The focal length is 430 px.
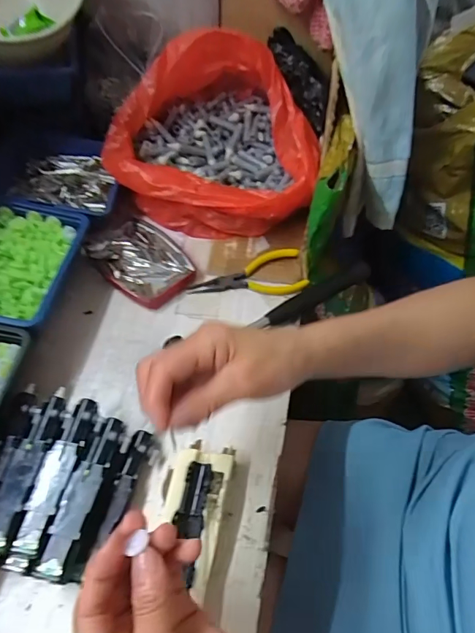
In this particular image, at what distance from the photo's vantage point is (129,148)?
52.6cm

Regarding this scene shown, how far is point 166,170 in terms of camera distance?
49.0cm

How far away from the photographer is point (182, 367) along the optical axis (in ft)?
0.84

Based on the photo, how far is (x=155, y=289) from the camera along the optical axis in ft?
1.56

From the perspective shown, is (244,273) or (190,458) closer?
(190,458)

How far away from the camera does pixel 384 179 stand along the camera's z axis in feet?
1.58

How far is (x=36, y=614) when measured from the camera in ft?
0.99

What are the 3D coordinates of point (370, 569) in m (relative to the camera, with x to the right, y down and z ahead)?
(0.133, 0.254, 0.409)

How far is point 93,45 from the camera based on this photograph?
54.8 cm

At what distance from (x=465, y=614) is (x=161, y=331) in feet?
1.18

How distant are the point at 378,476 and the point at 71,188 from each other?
18.64 inches

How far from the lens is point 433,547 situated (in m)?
0.36

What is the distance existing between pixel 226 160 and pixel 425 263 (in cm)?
35.9

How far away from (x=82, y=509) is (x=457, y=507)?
1.006 feet

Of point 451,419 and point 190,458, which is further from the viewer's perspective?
point 451,419

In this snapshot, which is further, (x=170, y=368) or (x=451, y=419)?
(x=451, y=419)

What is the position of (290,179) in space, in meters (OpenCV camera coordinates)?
(0.061, -0.155, 0.511)

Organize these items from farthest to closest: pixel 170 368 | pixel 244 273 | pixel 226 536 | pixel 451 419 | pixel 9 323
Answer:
pixel 451 419
pixel 244 273
pixel 9 323
pixel 226 536
pixel 170 368

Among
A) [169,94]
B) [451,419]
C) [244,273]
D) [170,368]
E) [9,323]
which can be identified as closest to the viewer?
[170,368]

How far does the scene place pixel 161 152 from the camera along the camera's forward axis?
1.822 ft

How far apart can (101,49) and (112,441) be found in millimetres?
472

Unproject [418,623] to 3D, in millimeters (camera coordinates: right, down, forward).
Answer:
(162, 274, 359)

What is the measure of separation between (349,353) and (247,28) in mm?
464
